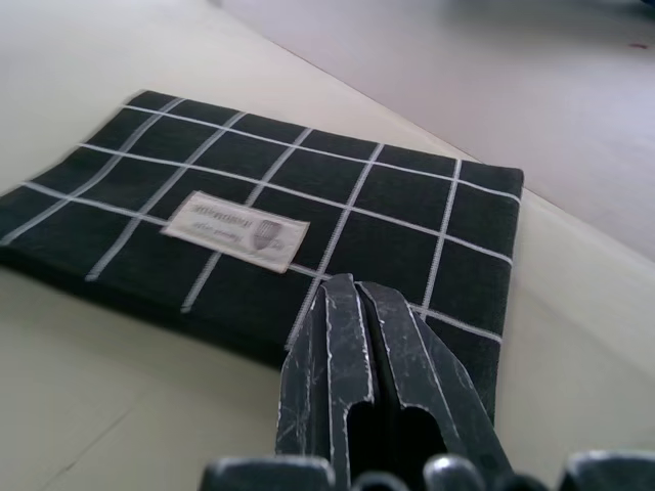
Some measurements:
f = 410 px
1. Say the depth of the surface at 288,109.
approx. 8.9 in
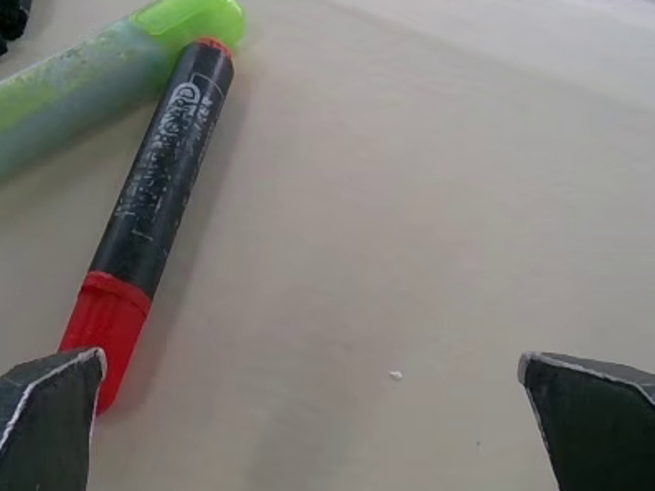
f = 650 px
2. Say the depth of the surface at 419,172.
approx. 7.9 in
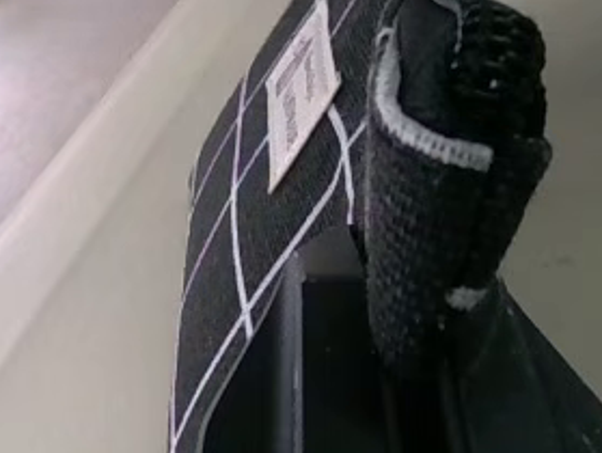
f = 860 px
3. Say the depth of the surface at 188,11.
approx. 16.6 in
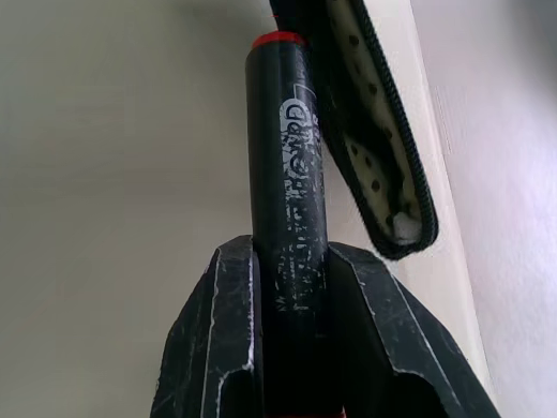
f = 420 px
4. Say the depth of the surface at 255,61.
approx. 4.2 in
